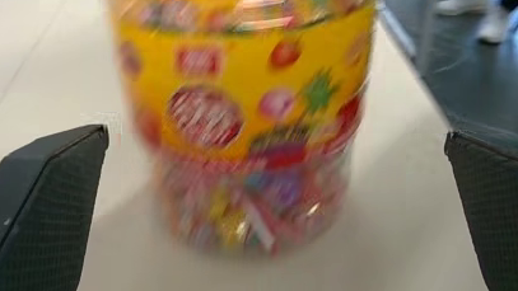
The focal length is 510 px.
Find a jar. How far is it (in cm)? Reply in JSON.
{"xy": [243, 62], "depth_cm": 18.8}
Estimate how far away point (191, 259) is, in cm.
26.9
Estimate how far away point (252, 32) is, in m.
0.181
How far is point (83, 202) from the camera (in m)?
0.087
